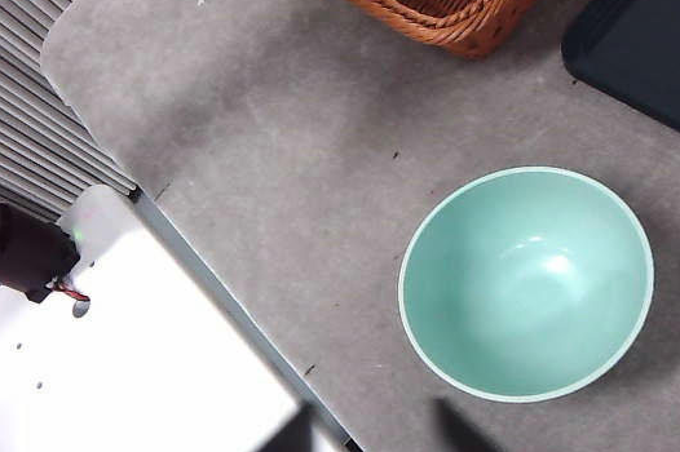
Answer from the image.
Question for the scene: gripper goes 0.09 metres ahead in its facing direction — is the teal bowl located at column 525, row 280 still beyond it? (yes/no)

Yes

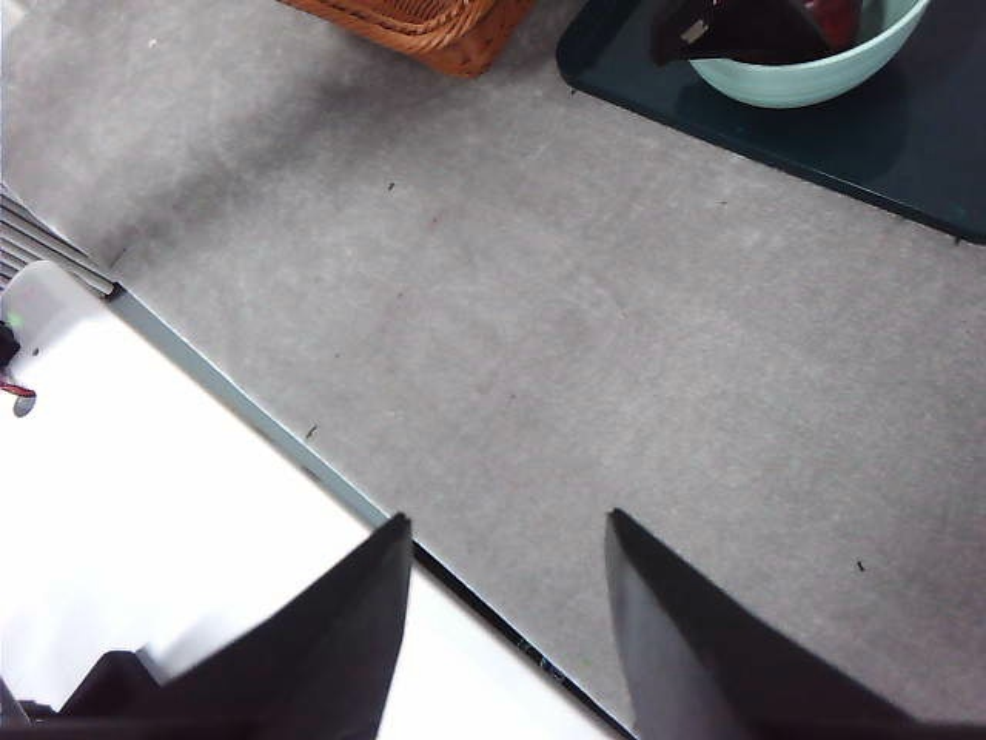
Question for the scene: gripper goes 0.09 metres ahead in its facing direction — is the teal bowl located at column 786, row 85 still beyond it? (yes/no)

Yes

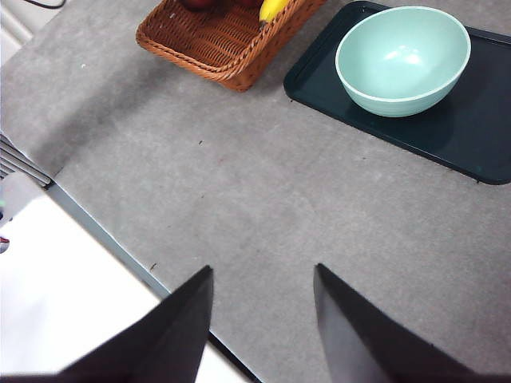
Question for the scene: gripper goes 0.2 metres ahead in its facing direction — is the teal bowl located at column 402, row 59 still beyond it? (yes/no)

Yes

